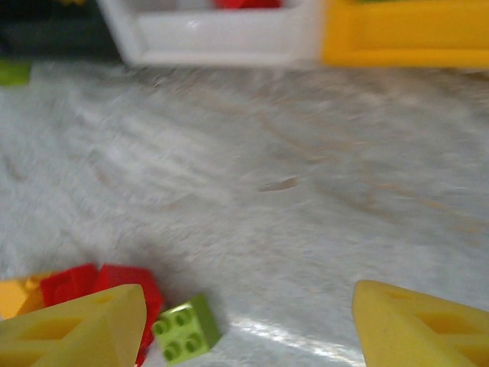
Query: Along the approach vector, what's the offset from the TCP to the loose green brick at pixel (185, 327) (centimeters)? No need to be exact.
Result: About 6 cm, forward only.
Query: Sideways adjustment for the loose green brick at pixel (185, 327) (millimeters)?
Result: 38 mm to the left to line up with the loose green brick at pixel (185, 327).
